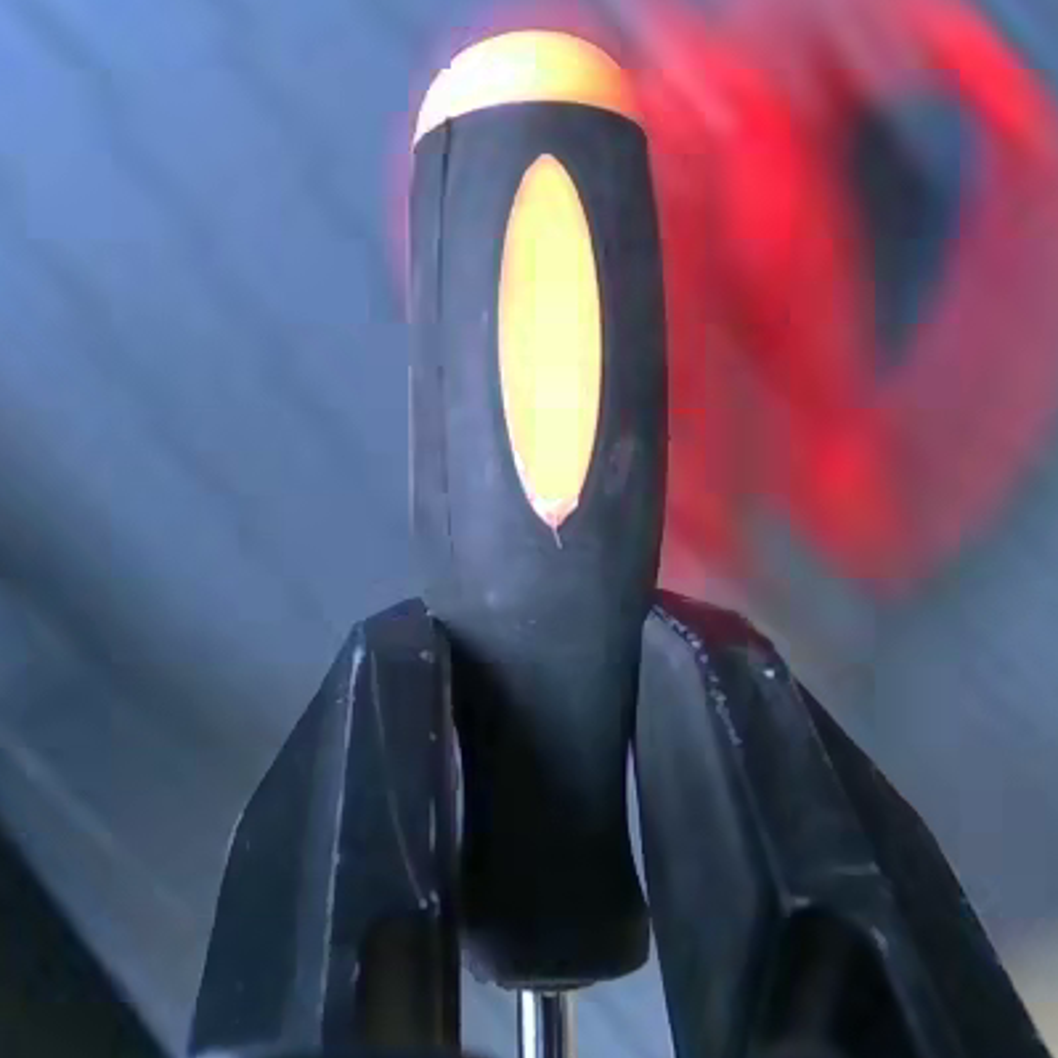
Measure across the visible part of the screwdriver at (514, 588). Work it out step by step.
Actual size ≈ 2.0 cm
Edges: (429, 590), (654, 586)
Size in pixels = √((654 - 429)² + (590 - 586)²) = 225 px
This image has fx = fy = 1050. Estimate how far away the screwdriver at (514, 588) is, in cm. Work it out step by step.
Distance = focal length · actual size / size in pixels = 1050 · 2.0 / 225 = 9.3 cm
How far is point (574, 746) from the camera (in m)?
0.090
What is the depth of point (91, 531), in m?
0.205
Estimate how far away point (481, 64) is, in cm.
9.4
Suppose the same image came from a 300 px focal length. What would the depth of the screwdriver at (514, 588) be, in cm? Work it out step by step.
Distance = focal length · actual size / size in pixels = 300 · 2.0 / 225 = 2.7 cm
